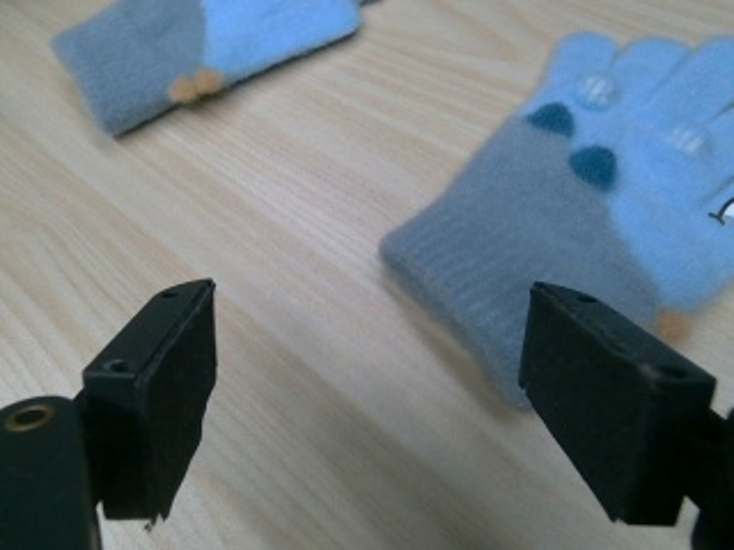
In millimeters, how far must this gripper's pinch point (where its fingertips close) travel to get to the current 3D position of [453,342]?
35

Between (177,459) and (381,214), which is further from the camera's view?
(381,214)

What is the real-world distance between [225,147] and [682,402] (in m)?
0.152

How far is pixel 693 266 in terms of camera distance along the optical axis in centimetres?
13.2

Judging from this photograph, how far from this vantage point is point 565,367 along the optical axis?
8.3cm

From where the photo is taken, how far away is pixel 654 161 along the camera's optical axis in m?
0.144

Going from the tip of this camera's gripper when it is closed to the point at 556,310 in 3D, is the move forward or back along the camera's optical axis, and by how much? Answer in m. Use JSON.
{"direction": "back", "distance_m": 0.028}

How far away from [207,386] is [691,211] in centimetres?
13.0

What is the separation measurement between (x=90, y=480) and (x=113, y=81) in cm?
16.0

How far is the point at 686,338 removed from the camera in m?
0.133

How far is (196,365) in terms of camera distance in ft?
0.273

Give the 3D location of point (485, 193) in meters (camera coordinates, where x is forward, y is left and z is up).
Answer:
(0.140, -0.032, 0.022)

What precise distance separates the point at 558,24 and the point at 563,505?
16.3cm

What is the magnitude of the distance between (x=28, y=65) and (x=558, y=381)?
0.238 metres

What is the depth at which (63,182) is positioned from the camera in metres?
0.169

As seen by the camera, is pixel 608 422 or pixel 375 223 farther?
pixel 375 223

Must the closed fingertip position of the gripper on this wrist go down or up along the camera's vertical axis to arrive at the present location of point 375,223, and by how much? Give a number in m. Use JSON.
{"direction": "up", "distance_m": 0.022}

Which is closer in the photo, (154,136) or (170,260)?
(170,260)

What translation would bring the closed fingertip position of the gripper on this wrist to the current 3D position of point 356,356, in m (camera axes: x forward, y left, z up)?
(0.022, 0.001, -0.015)

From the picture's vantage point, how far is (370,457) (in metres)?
0.123

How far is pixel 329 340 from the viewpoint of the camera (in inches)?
5.40

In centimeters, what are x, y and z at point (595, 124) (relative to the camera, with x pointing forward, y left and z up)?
(15.0, -6.5, 4.3)

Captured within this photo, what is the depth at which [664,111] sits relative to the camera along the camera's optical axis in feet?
0.505

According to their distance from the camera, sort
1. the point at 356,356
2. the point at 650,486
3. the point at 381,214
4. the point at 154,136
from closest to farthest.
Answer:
the point at 650,486, the point at 356,356, the point at 381,214, the point at 154,136

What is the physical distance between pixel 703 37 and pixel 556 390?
16.1 centimetres

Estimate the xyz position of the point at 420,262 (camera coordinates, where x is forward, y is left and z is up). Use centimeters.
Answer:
(13.1, -1.3, 0.3)

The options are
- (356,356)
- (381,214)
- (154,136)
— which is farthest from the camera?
(154,136)
